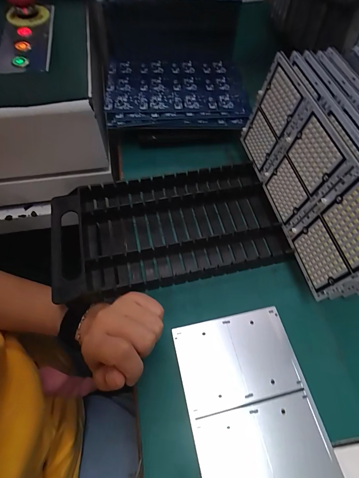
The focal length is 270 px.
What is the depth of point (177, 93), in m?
0.389
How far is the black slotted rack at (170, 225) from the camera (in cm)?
32.4
